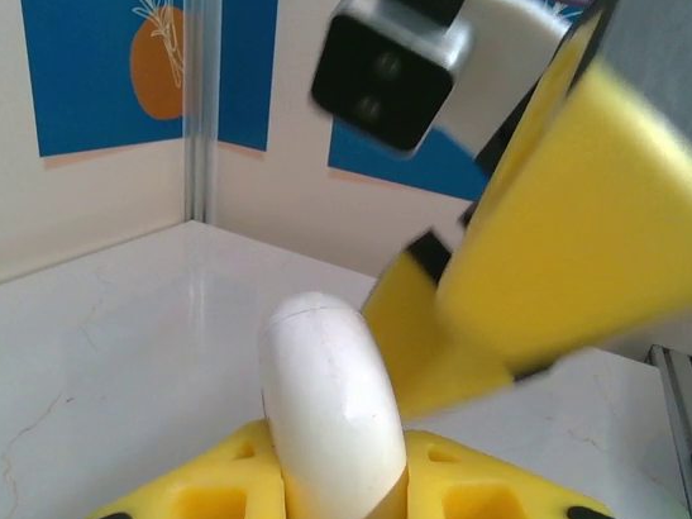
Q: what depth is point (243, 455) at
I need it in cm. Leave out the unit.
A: 7.8
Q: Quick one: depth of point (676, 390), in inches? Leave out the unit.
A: 21.5
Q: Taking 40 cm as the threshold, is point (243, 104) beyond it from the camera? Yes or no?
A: Yes
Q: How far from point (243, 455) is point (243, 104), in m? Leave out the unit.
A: 0.782
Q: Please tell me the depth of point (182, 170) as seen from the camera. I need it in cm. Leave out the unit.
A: 83.2
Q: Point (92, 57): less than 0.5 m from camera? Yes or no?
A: No
